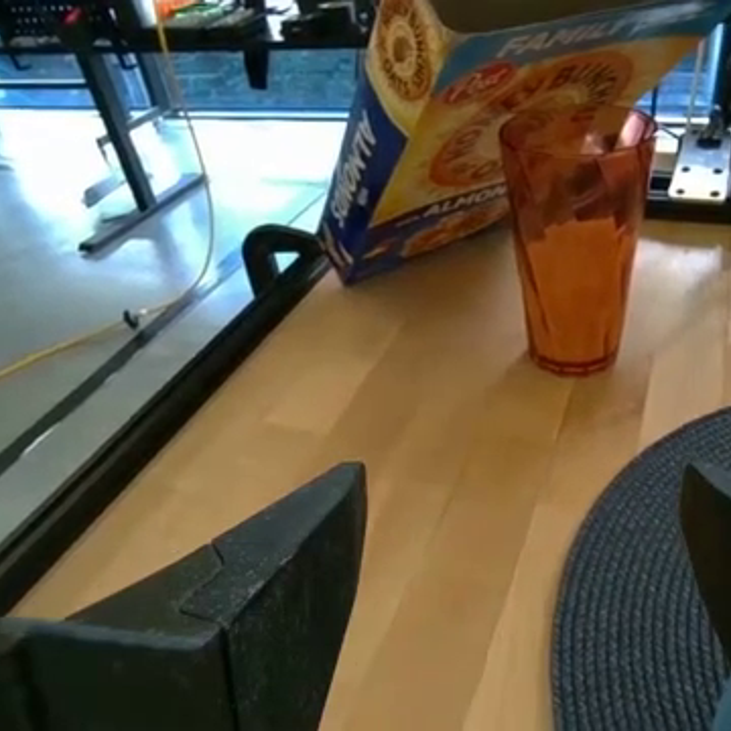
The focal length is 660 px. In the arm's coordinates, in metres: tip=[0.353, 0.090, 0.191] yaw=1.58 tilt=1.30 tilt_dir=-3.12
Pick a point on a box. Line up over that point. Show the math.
Box: at (413, 141)
Where the gripper would land: below the picture
Offset right in the picture ≈ -0.041 m
Offset up in the picture ≈ 0.326 m
Picture right, in the arm's axes = (cos(yaw), sin(yaw)) = (cos(1.58), sin(1.58)) = (-0.009, 1.000)
Picture up, in the arm's axes = (-sin(yaw), cos(yaw)) = (-1.000, -0.009)
Move = offset right × picture right + offset up × picture up = -0.041 × (-0.009, 1.000) + 0.326 × (-1.000, -0.009) = (-0.326, -0.044) m
New position = tip + move = (0.353, 0.090) + (-0.326, -0.044) = (0.027, 0.046) m
Length of the move = √((-0.326)² + (-0.044)²) = 0.329 m
Lined up already (within 0.02 m)? 0.329 ≥ 0.02, so no
